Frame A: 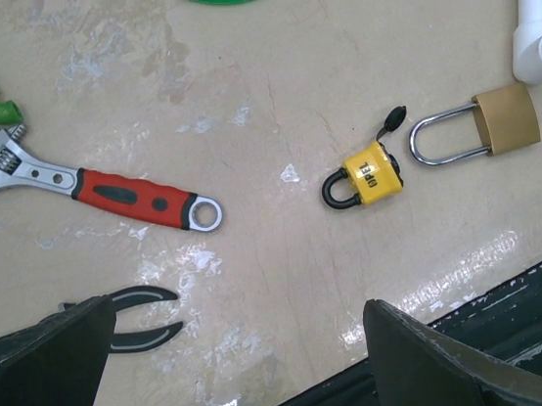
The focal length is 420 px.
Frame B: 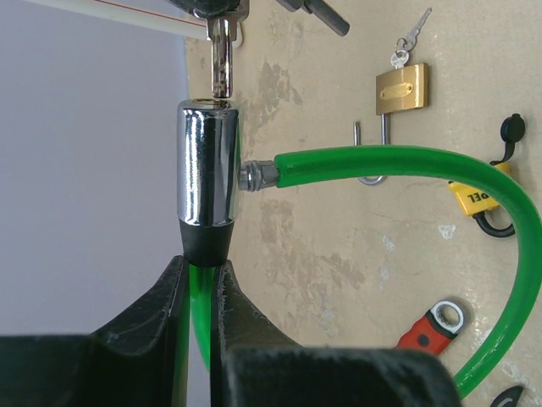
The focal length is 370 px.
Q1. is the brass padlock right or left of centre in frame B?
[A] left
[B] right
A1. B

